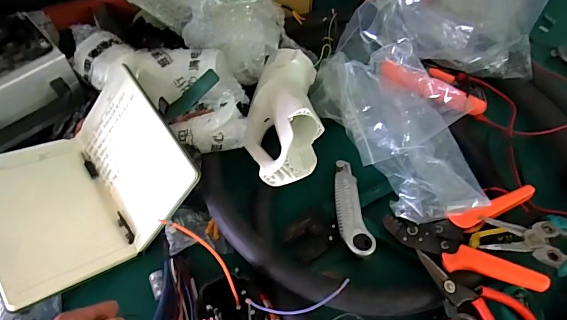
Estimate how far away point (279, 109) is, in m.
0.528
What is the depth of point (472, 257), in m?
0.460
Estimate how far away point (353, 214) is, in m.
0.516
